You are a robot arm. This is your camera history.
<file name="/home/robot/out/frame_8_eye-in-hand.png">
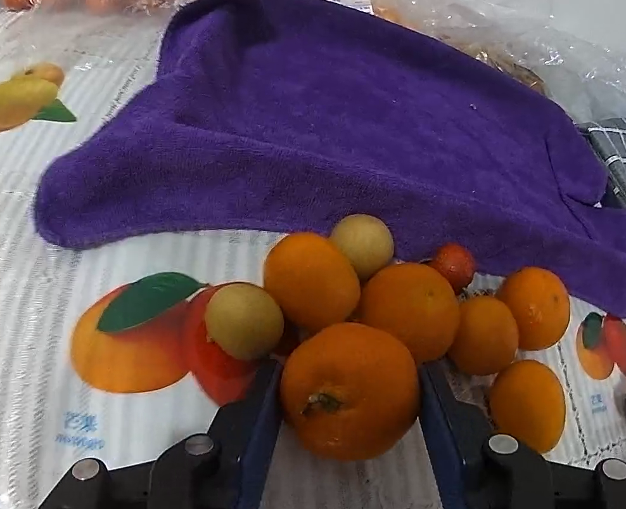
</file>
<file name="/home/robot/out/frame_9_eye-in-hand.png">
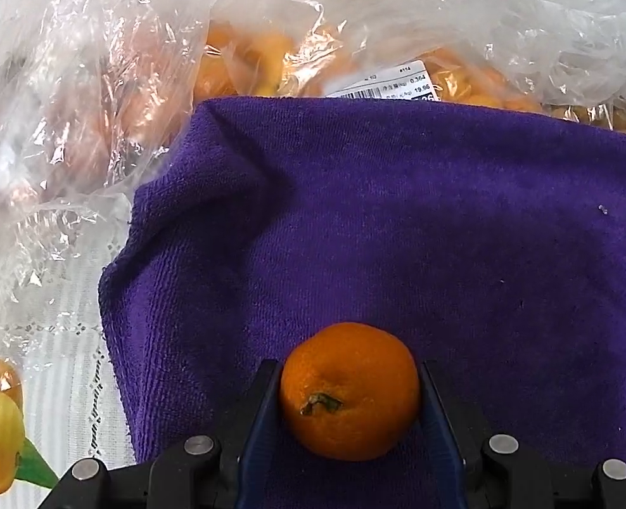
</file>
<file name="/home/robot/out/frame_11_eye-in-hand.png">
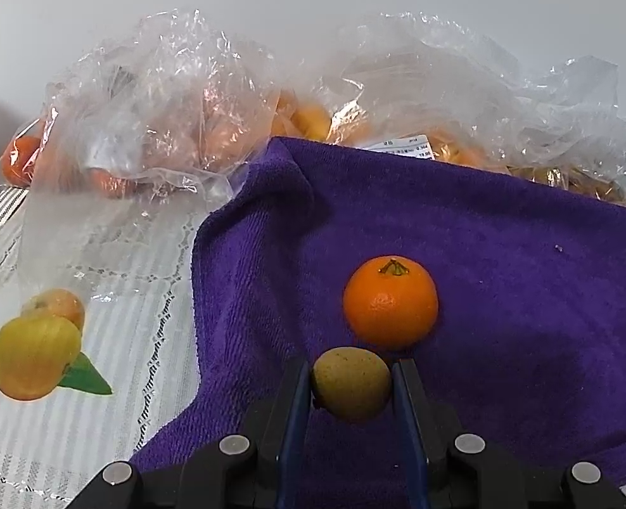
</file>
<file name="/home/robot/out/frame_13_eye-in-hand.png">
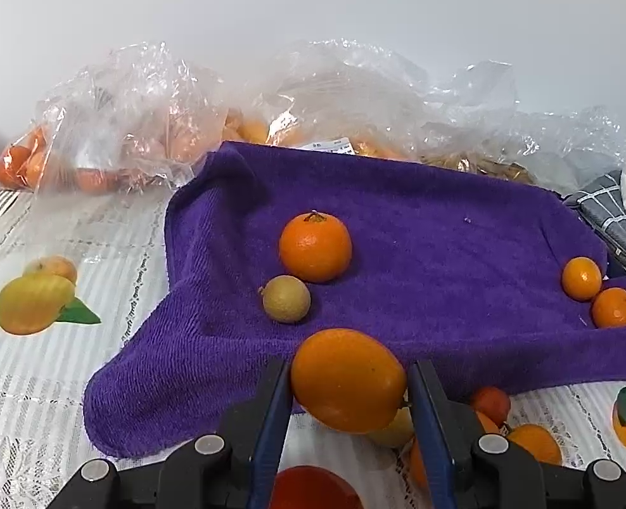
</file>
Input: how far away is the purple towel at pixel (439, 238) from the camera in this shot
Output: 29.8 cm
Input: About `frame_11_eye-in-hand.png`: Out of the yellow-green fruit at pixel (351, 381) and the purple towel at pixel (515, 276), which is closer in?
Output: the yellow-green fruit
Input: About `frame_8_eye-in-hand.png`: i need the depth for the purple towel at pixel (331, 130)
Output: 21.1 cm
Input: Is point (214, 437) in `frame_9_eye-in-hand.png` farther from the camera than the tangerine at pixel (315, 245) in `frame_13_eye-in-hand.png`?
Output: no
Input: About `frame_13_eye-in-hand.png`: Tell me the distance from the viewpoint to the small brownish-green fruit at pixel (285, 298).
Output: 19.2 cm
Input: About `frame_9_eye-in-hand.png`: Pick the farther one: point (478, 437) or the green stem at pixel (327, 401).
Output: the green stem at pixel (327, 401)
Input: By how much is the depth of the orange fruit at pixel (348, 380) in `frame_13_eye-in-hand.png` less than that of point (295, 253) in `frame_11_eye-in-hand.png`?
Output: 10.1 cm
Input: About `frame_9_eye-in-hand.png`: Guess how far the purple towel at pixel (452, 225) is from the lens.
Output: 16.9 cm
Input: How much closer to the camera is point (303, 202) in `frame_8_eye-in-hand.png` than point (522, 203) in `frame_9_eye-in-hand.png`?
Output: 2.5 cm
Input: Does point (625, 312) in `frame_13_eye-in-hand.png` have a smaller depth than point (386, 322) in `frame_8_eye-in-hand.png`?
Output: no
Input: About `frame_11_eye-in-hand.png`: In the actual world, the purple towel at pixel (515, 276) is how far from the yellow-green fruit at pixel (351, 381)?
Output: 16.6 cm
